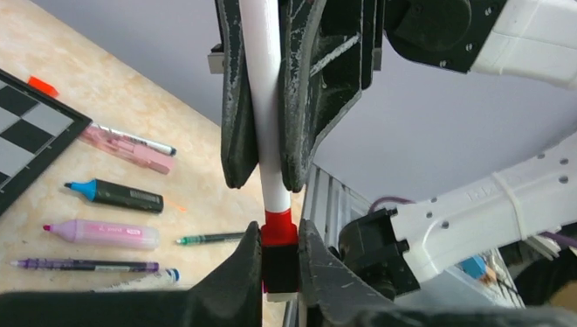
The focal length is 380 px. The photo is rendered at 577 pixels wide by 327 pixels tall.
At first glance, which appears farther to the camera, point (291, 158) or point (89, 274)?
point (89, 274)

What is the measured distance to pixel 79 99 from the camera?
0.472m

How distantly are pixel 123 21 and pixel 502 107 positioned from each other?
629 millimetres

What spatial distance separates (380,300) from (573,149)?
0.354 meters

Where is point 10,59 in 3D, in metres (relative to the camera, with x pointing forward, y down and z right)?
(0.447, -0.123, -0.332)

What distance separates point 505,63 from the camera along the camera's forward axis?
246 millimetres

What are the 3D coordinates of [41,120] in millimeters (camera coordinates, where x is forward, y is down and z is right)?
(386, -45, -256)

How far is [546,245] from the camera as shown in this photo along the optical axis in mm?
1163

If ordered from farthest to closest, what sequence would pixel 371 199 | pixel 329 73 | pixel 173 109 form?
1. pixel 371 199
2. pixel 173 109
3. pixel 329 73

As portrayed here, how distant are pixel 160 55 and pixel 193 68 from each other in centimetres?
5.9

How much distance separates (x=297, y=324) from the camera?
1.364 feet

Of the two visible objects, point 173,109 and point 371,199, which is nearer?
point 173,109

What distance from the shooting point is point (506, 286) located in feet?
2.791

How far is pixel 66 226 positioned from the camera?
332 millimetres

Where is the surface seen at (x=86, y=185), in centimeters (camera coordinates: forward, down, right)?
(37.2, 2.2, -20.1)

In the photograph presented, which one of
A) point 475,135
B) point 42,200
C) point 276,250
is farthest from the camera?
point 475,135

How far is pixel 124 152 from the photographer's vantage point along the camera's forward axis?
17.37 inches

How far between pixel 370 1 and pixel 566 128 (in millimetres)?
626

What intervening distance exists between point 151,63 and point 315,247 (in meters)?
0.615

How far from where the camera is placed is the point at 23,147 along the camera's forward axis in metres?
0.351

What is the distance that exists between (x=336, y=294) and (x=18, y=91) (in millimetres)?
446

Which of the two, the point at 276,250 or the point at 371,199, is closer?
the point at 276,250

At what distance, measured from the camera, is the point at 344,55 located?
6.09 inches
